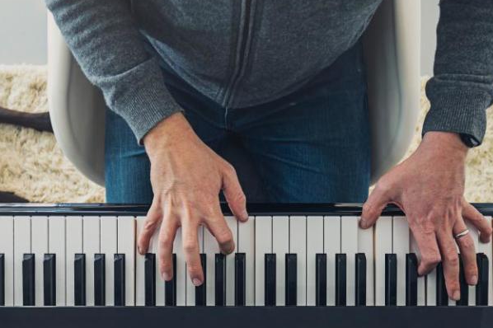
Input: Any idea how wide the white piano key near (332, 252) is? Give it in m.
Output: 0.02 m
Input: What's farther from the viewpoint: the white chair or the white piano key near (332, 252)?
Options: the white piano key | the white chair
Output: the white chair
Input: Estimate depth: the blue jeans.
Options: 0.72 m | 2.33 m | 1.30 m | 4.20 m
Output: 1.30 m
